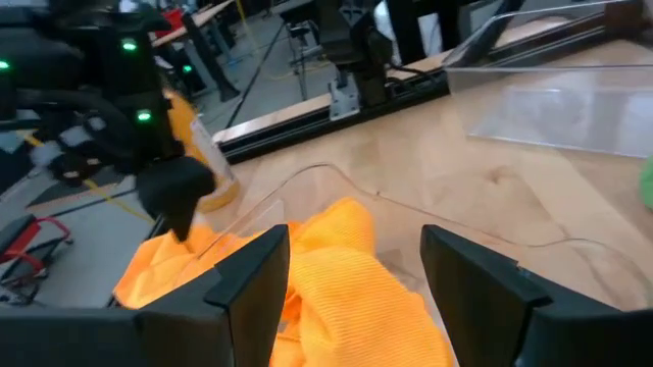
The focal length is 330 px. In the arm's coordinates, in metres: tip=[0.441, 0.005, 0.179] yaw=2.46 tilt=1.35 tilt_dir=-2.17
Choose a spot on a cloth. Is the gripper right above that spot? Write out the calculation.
Cloth: at (359, 324)
Going straight down, the gripper lands: below the image
Offset right in the image ~ -0.029 m
Offset up in the image ~ 0.039 m
Image right, in the arm's axes = (cos(yaw), sin(yaw)) = (cos(2.46), sin(2.46)) = (-0.777, 0.630)
Image up, in the arm's axes = (-sin(yaw), cos(yaw)) = (-0.630, -0.777)
Move = offset right * image right + offset up * image up = -0.029 * (-0.777, 0.630) + 0.039 * (-0.630, -0.777) = (-0.002, -0.049) m
Target = tip + move = (0.441, 0.005) + (-0.002, -0.049) = (0.439, -0.044) m
Distance to move = sqrt((-0.002)**2 + (-0.049)**2) = 0.049 m
Lined up (within 0.02 m)? 0.049 >= 0.02, so no
